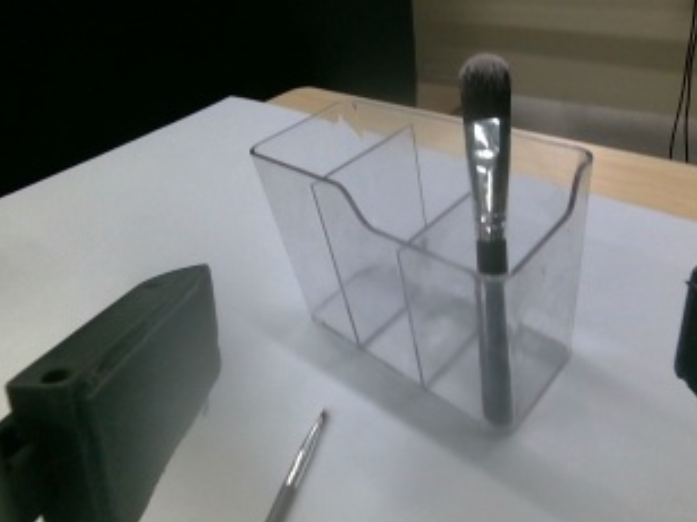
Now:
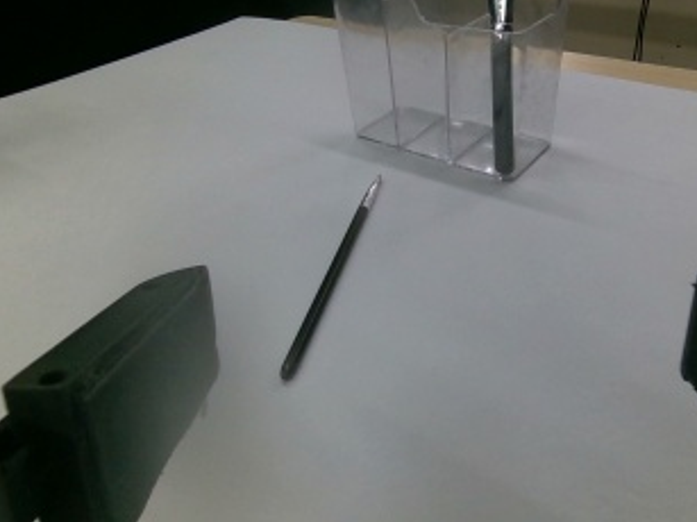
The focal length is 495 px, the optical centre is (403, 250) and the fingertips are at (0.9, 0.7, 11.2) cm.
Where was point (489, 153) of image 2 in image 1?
[475, 386]
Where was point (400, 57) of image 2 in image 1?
[343, 246]
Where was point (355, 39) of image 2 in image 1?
[288, 220]
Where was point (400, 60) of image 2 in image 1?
[343, 248]
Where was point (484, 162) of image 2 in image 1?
[470, 393]
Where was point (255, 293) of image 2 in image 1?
out of view
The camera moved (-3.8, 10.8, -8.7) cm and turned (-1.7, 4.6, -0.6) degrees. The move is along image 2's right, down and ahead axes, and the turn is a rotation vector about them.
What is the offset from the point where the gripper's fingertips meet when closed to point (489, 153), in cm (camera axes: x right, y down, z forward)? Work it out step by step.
Match in image 1: (475, 386)
Lens distortion: small
Without the rotation = (475, 386) rotated by (1.7, -4.6, 0.6) degrees = (433, 370)
Parallax in y = 370 − 153 = 217 px
Pixels from centre = 370 − 250 = 120 px
Depth = (focal length × move down − pixels from centre × move ahead) / parallax = (495 × 10.8 − 120 × (-8.7)) / 217 = (5346 − (-1044)) / 217 = 6390 / 217 = 29.4 cm
Right of the camera = (x − centre x) × depth / focal length = (489 − 403) × 29.4 / 495 = 5.1 cm
Down from the camera = (y − centre y) × depth / focal length = (153 − 250) × 29.4 / 495 = -5.8 cm
Offset = (right, down, depth) − fingertips = (5.1, -5.8, 29.4) − (0.9, 0.7, 11.2) = (4.2, -6.5, 18.2) cm
Is that point where the fingertips would close? no
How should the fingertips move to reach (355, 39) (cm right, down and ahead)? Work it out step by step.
Match in image 1: (288, 220)
Lens distortion: small
Without the rotation = (288, 220) rotated by (1.7, -4.6, 0.6) degrees = (245, 203)
Parallax in y = 203 − 39 = 164 px
Pixels from centre = 203 − 250 = -47 px
Depth = (focal length × move down − pixels from centre × move ahead) / parallax = (495 × 10.8 − (-47) × (-8.7)) / 164 = (5346 − 408.9) / 164 = 4937.1 / 164 = 30.1 cm
Right of the camera = (x − centre x) × depth / focal length = (355 − 403) × 30.1 / 495 = -2.9 cm
Down from the camera = (y − centre y) × depth / focal length = (39 − 250) × 30.1 / 495 = -12.8 cm
Offset = (right, down, depth) − fingertips = (-2.9, -12.8, 30.1) − (0.9, 0.7, 11.2) = (-3.8, -13.5, 18.9) cm
Is that point where the fingertips would close? no
